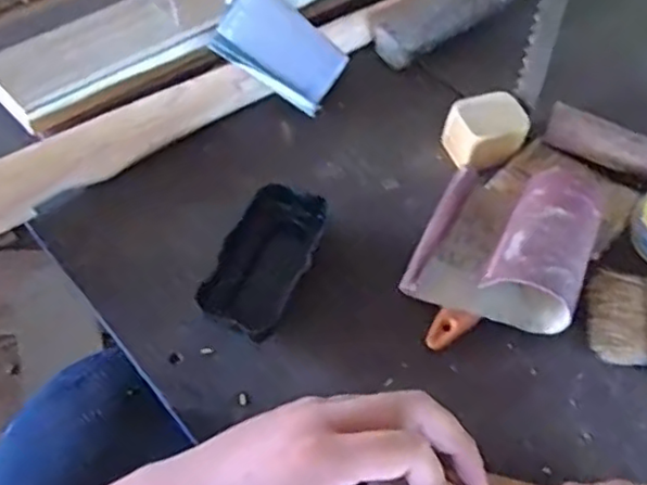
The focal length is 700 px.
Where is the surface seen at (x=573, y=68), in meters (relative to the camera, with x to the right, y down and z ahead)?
(0.221, -0.152, 0.628)

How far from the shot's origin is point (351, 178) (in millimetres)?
509

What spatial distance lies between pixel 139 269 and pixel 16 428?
0.173 m

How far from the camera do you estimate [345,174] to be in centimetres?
51.1

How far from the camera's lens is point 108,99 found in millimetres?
523

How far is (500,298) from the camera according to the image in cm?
42.9

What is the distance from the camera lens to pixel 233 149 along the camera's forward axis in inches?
20.22

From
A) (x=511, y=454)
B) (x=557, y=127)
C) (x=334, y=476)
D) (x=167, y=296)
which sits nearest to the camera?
(x=334, y=476)

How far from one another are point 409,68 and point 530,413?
299mm

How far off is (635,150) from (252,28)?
0.289 meters

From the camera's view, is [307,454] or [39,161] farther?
[39,161]

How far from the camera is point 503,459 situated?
38.2 centimetres

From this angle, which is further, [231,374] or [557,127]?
[557,127]

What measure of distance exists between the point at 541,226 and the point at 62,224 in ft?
1.023

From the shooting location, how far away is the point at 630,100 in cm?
62.3

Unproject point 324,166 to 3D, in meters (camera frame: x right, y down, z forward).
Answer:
(0.001, -0.054, 0.516)

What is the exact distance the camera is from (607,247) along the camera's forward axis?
46.7cm

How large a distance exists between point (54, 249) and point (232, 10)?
21.3cm

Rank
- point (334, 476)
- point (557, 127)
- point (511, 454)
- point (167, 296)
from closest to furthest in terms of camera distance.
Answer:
1. point (334, 476)
2. point (511, 454)
3. point (167, 296)
4. point (557, 127)

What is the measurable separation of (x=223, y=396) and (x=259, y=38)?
0.278m

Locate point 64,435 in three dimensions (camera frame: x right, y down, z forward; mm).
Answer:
(-185, 139, 500)

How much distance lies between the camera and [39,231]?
1.549 feet
